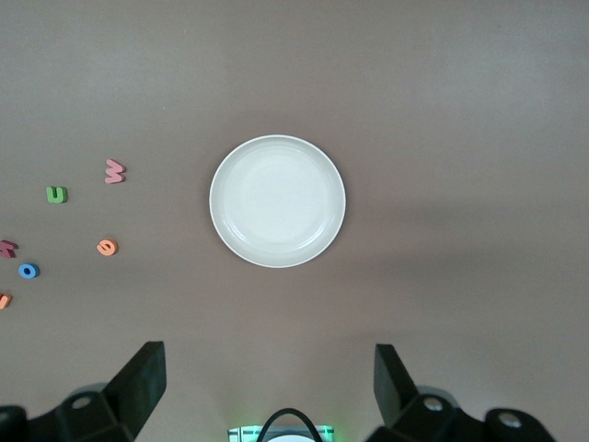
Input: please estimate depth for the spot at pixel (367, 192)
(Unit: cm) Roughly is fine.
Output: 54 cm
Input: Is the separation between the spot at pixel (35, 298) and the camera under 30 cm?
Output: No
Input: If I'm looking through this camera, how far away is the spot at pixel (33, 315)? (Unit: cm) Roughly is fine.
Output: 58 cm
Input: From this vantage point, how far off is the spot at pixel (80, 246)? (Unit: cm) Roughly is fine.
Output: 56 cm
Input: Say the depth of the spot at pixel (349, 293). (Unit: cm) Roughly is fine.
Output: 59 cm
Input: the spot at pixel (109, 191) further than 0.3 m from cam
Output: Yes
